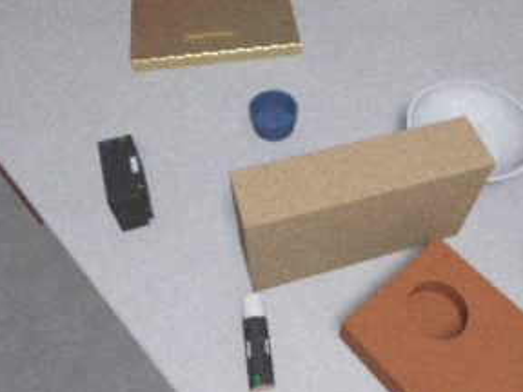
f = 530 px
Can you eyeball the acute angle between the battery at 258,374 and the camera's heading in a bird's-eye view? 3 degrees
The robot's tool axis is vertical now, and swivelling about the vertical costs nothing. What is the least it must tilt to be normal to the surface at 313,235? 90 degrees
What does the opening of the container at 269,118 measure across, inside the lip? 4 centimeters
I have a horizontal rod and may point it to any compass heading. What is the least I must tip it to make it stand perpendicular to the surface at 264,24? 90 degrees
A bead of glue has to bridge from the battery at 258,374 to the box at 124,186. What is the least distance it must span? 10 centimeters
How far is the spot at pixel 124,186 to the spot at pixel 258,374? 17 centimeters
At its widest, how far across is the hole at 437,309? 4 centimeters
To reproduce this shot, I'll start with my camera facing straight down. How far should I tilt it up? 32 degrees
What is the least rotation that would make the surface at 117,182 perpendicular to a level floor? 90 degrees
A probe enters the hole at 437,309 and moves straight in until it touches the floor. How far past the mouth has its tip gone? 2 centimeters
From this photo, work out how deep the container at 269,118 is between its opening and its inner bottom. 2 centimeters
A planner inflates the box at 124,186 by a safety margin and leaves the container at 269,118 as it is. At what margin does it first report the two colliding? 10 centimeters
